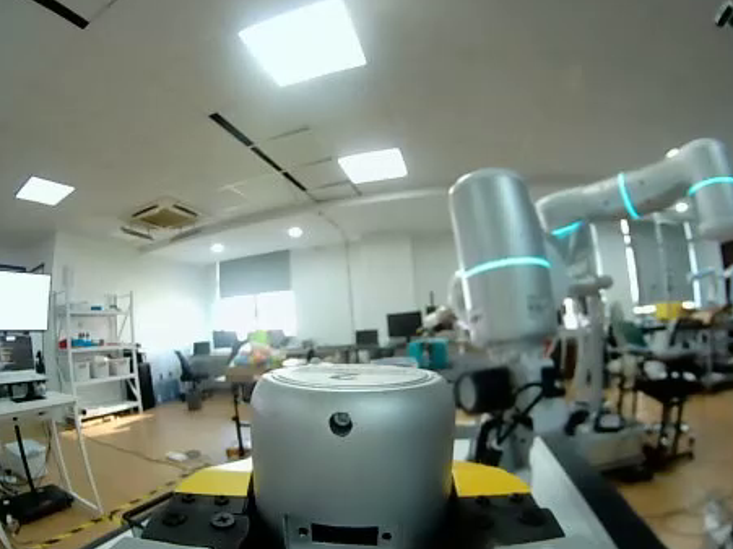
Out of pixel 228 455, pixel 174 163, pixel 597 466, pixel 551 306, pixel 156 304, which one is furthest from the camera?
pixel 156 304

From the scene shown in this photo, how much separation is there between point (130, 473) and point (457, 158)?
4.12m

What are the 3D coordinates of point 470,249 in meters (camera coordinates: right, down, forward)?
(0.107, -0.027, 0.344)

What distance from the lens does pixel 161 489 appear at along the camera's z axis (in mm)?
1684

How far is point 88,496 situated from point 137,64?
2778 millimetres

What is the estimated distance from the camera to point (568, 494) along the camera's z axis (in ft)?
1.14

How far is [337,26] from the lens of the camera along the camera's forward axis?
1513 millimetres

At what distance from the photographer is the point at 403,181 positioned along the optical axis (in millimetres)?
3847

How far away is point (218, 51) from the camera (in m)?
1.58

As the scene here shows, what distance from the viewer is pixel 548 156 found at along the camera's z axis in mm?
3145

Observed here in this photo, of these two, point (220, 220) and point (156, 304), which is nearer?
point (220, 220)

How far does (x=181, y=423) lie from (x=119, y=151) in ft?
10.19

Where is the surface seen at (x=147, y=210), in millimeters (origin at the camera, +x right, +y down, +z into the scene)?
(-2633, -856, 3524)

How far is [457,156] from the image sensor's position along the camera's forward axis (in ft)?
10.81

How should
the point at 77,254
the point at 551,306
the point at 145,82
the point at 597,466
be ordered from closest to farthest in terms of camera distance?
the point at 551,306 < the point at 597,466 < the point at 145,82 < the point at 77,254

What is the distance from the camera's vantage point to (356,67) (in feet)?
6.43

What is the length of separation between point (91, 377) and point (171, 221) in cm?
233.6

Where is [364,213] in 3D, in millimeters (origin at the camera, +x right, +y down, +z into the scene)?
(-19, -809, 4520)

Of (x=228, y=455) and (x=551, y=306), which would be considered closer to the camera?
(x=551, y=306)

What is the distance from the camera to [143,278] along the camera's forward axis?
4724 millimetres

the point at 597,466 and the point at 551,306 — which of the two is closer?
the point at 551,306

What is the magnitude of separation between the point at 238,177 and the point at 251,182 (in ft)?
0.69

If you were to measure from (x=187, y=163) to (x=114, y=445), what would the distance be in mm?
2838
